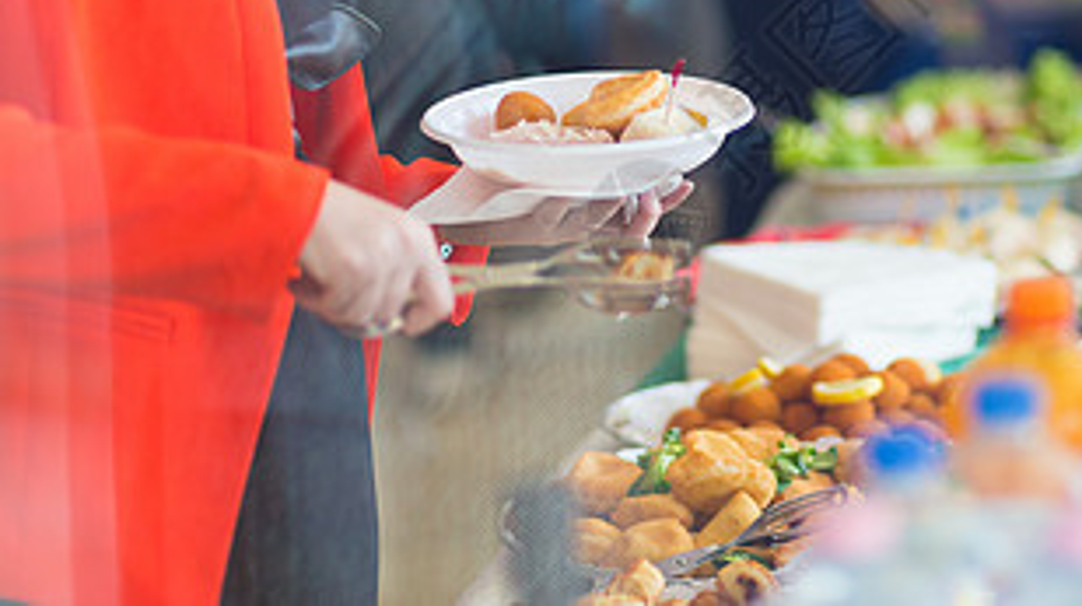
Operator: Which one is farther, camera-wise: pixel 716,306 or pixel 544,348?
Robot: pixel 716,306
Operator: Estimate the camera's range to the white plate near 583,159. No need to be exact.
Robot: 1.6 m
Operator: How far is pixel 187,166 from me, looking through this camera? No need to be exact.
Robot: 1.4 m
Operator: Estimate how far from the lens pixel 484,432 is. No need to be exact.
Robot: 1.7 m
